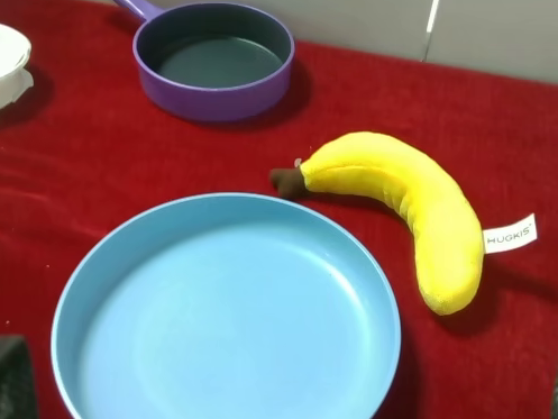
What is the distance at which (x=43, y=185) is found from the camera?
527 millimetres

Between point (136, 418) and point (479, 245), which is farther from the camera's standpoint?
point (479, 245)

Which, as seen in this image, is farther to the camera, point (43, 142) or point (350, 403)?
point (43, 142)

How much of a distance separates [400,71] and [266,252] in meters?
0.270

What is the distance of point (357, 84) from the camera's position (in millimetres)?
642

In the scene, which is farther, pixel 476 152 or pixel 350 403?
pixel 476 152

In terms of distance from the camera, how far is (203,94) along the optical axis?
0.565 meters

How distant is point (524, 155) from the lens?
0.585 meters

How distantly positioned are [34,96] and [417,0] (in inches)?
14.14

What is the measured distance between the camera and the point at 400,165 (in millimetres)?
497

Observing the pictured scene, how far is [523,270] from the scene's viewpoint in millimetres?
496

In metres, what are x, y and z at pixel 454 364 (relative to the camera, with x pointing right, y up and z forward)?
(0.112, -0.099, 0.439)

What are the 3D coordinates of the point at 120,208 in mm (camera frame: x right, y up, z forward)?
(-119, 1, 515)

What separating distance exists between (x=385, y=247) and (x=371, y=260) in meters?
0.055

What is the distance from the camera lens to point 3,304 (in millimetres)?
450

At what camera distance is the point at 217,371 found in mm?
423

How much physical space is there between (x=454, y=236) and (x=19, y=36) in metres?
0.403

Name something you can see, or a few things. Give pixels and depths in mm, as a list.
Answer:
- blue plate (229, 330): 444 mm
